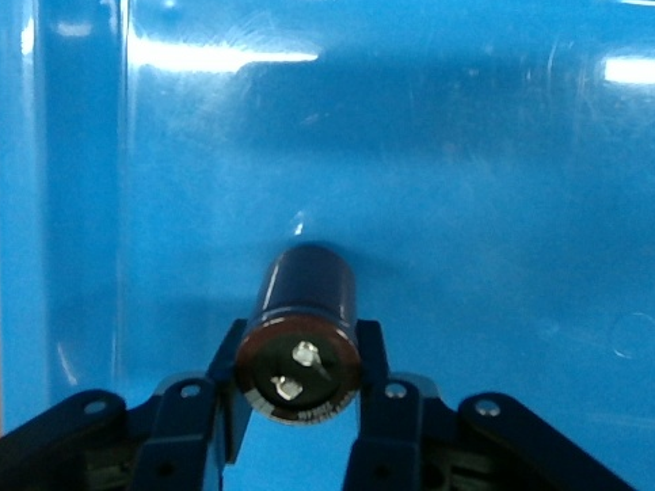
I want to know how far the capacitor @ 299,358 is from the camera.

Depth: 123 mm.

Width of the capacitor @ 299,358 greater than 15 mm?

Yes.

